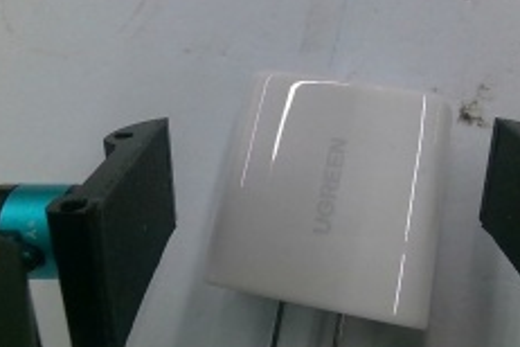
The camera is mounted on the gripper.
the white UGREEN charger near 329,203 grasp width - 45 millimetres
